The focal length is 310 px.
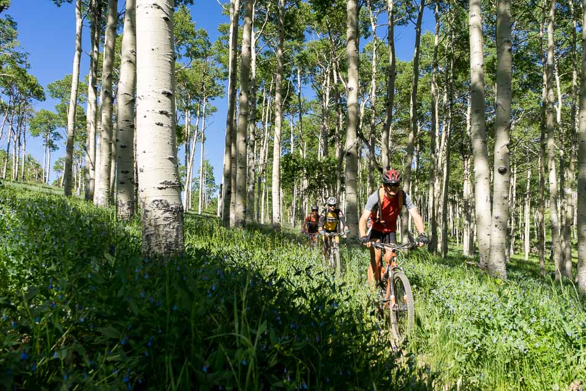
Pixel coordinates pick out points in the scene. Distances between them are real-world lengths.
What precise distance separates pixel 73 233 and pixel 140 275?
184 centimetres

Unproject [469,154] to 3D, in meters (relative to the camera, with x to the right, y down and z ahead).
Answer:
(13.33, -3.12, 23.67)

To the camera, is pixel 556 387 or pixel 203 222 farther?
pixel 203 222

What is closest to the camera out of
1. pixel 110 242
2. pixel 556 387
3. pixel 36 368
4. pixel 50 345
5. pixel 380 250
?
pixel 36 368

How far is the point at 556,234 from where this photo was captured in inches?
574

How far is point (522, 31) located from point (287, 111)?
21946 millimetres

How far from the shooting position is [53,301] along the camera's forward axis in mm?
1831

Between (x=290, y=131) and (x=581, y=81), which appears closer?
(x=581, y=81)

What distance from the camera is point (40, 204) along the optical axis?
19.8ft

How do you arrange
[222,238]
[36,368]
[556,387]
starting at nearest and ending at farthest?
[36,368] → [556,387] → [222,238]

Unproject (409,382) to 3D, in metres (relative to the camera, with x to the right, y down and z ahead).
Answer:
(0.87, 1.39, 2.33)

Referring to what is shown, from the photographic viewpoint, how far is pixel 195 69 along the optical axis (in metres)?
29.9

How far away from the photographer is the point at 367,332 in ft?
8.45

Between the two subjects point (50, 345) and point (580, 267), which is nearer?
point (50, 345)

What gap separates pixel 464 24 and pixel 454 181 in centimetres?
2296

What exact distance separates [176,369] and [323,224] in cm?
653

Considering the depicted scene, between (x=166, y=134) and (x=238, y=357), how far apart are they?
314 centimetres

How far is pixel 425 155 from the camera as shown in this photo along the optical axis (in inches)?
1288

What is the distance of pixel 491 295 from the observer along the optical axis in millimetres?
4402

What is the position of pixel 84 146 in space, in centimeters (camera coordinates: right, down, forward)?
(-2357, -552, 3553)

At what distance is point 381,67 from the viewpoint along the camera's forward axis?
25500 millimetres

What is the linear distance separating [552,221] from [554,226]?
0.83 ft

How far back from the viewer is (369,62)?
26.1 metres
